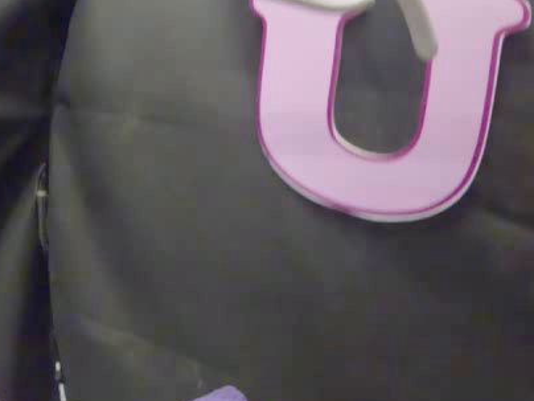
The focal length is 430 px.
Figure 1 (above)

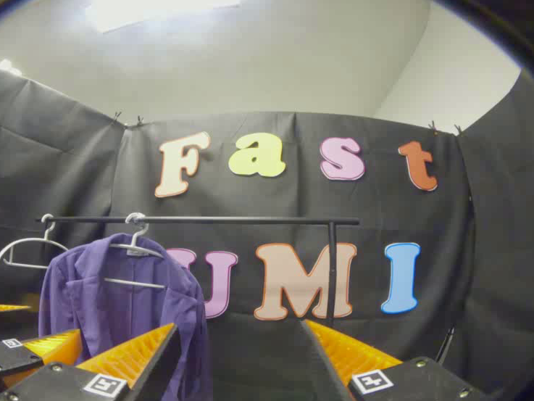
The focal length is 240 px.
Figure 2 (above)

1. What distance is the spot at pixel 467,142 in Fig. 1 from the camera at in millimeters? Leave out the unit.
374
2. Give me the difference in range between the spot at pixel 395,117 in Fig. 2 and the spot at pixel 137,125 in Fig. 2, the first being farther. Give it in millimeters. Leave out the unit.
312
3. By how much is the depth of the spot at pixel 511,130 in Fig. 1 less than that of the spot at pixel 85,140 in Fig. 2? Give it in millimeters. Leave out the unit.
478
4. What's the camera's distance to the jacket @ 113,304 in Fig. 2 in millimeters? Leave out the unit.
399
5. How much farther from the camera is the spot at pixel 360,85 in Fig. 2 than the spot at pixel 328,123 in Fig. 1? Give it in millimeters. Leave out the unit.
1185
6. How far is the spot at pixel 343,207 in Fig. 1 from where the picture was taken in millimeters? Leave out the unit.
443
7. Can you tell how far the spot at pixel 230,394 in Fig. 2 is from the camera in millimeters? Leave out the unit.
578
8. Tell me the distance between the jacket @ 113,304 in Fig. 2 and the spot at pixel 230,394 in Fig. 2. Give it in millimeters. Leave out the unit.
643
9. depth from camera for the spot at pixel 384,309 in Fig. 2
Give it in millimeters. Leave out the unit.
681
